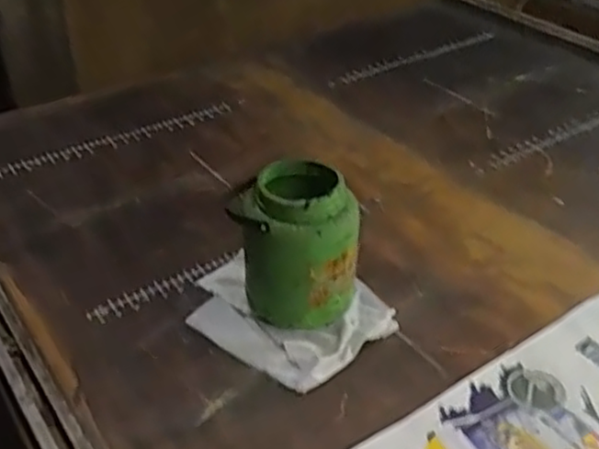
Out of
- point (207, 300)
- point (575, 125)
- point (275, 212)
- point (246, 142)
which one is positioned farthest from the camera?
point (246, 142)

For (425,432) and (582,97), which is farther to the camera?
(582,97)

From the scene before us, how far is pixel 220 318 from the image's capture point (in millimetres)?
1072

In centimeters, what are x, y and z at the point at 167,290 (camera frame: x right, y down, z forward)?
(-21.2, 10.6, 113.9)

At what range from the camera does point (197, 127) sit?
1.684m

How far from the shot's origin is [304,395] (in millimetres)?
959

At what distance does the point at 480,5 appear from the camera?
2.127m

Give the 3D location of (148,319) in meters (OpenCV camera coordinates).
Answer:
(-0.232, 0.145, 1.089)

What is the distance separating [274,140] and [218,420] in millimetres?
950

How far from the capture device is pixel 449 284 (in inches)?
45.30

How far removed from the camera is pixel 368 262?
3.854ft

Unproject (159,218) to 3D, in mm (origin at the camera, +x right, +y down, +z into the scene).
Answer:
(-251, -10, 1273)

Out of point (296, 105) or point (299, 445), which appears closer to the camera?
point (299, 445)

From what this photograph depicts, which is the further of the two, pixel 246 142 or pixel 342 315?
pixel 246 142

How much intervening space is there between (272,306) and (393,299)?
20.7cm

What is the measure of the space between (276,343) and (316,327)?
0.217ft

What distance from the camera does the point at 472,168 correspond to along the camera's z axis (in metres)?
1.461

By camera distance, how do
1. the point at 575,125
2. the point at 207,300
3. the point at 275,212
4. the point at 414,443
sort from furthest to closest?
1. the point at 575,125
2. the point at 207,300
3. the point at 275,212
4. the point at 414,443

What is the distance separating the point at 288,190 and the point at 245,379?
271mm

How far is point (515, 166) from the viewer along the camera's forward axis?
4.847ft

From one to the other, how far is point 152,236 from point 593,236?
0.772 m

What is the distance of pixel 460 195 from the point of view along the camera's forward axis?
1404mm

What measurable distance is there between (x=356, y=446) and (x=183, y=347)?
0.311 meters
